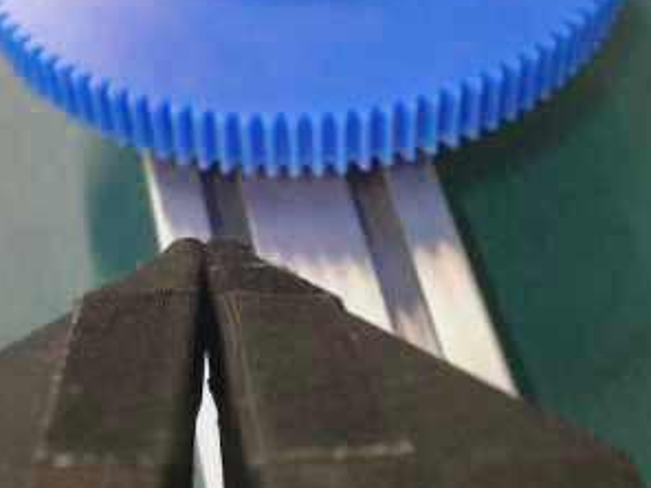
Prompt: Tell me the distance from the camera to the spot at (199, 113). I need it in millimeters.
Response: Roughly 284 mm from the viewpoint.

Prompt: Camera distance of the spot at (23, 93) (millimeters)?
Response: 361 mm from the camera.

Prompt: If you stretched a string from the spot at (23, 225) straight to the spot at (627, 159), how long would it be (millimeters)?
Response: That's roughly 142 mm.

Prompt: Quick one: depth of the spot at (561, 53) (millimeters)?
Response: Roughly 298 mm.

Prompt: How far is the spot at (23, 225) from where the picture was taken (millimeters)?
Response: It's 333 mm away.

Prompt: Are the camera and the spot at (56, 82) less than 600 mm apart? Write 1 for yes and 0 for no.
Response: 1

